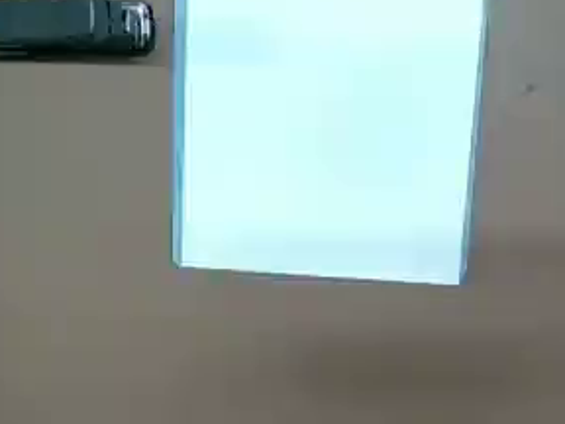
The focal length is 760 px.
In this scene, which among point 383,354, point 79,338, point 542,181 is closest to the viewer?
point 542,181

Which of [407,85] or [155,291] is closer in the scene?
[407,85]

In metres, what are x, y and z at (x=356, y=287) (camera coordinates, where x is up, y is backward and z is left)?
(-0.057, -0.571, -0.056)

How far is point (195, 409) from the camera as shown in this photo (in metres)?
0.605

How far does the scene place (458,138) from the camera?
54.2cm

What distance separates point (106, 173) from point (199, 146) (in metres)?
0.074

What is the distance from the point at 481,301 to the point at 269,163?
188 mm

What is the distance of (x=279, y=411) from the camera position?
59.4 cm

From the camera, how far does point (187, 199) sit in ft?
1.912

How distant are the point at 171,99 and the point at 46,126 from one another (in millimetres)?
98

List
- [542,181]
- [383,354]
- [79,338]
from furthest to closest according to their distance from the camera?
[79,338]
[383,354]
[542,181]

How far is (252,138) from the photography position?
568 millimetres

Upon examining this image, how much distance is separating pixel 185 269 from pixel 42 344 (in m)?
0.132

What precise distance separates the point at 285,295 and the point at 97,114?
19.2 cm

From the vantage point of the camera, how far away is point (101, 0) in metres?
0.501

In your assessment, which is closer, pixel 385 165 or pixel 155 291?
pixel 385 165

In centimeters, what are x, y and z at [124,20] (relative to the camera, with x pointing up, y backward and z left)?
(12.8, -53.7, 10.4)

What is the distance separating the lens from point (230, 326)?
1.941 ft

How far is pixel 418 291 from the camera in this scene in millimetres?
564

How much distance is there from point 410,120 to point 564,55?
11.8 cm

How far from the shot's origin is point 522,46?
528 millimetres

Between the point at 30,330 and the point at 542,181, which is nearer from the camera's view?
the point at 542,181

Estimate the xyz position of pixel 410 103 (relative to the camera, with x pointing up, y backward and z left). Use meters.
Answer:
(0.078, -0.544, -0.093)
